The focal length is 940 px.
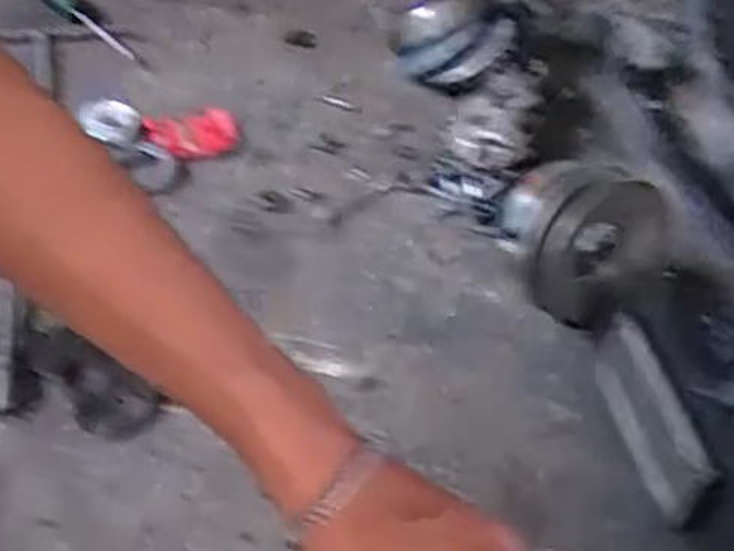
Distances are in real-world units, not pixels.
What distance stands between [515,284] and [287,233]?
21.2 centimetres

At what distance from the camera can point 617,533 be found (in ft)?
2.21

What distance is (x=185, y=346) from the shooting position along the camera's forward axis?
0.35 metres

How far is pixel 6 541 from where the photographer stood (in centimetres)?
60.8

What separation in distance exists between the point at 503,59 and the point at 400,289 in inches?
11.90

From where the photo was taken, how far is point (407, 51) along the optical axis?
106.2cm

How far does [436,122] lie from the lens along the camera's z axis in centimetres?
98.6

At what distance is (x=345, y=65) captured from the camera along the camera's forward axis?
105.0 centimetres

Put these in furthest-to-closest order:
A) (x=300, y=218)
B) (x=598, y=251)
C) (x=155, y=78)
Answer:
(x=155, y=78)
(x=300, y=218)
(x=598, y=251)

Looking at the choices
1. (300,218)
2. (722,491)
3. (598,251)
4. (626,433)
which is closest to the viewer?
(722,491)

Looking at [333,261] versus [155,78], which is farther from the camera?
[155,78]

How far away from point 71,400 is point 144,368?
0.36 metres

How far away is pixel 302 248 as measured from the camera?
86.3cm

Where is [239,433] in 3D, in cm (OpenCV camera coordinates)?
(-4.9, 6.0, 35.9)

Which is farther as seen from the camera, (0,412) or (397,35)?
(397,35)

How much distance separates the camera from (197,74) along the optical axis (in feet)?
3.28

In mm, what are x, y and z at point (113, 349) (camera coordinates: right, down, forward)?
(-98, 28, 356)

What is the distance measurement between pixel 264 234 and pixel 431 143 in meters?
0.21

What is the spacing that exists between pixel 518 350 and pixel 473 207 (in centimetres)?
16.0

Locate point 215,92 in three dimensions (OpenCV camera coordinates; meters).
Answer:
(-0.162, -0.196, 0.986)

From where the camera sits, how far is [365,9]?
108.1 cm

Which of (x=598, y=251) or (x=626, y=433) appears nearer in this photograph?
(x=626, y=433)
